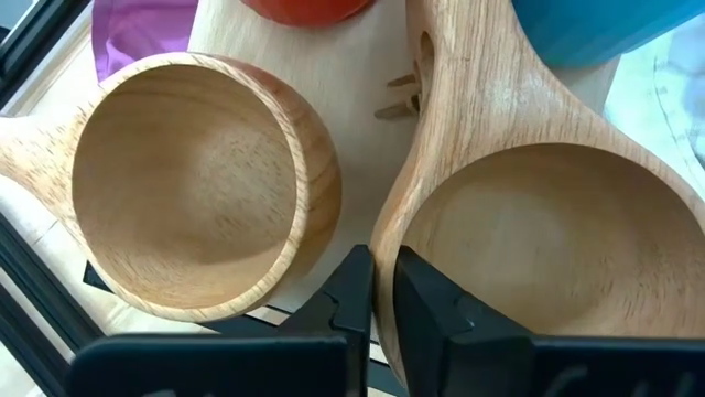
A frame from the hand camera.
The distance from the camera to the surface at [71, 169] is 120 millimetres.
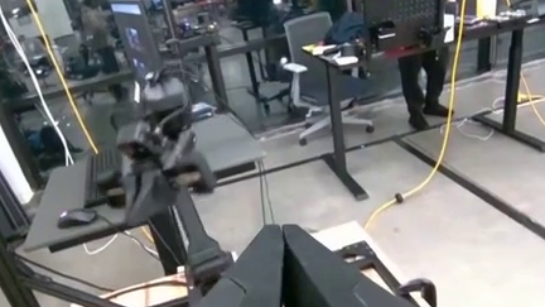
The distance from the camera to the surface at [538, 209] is 2475 millimetres.
